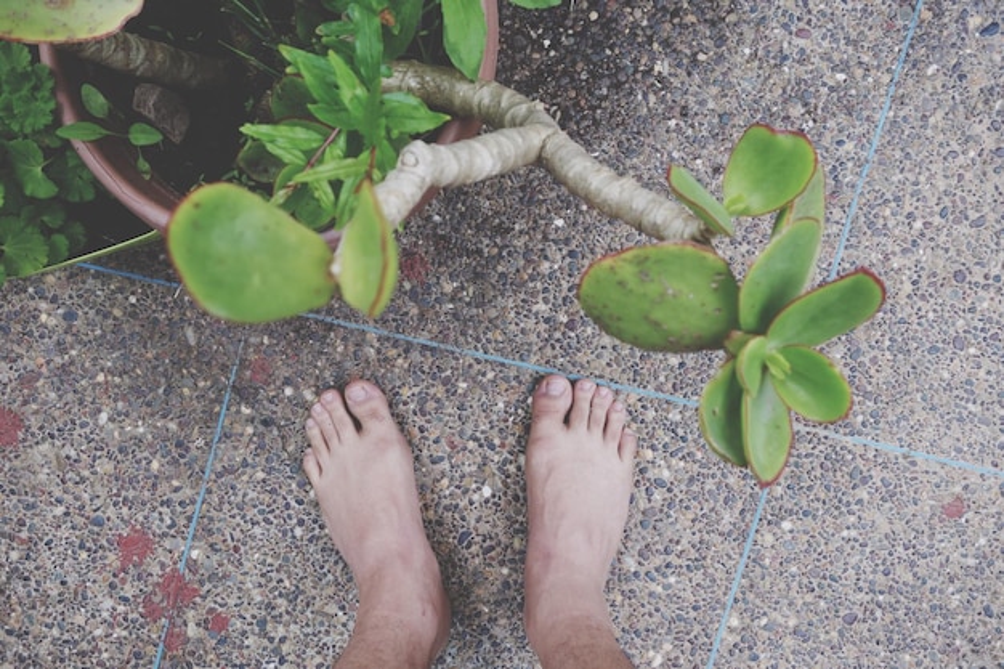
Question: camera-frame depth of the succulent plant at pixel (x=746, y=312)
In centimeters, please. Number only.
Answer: 84.8

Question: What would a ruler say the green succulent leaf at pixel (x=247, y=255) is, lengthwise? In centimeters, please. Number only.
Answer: 9.6

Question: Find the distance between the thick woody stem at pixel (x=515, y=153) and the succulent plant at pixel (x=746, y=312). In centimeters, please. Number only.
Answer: 22.8

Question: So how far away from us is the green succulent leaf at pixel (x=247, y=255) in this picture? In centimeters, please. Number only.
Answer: 71.7

